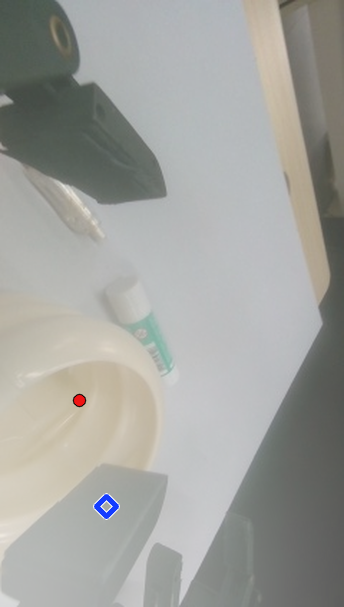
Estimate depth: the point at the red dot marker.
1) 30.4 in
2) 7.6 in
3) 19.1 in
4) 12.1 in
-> 2
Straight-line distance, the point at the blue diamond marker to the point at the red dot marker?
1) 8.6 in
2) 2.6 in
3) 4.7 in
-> 3
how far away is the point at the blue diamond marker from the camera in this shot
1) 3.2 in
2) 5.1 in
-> 1
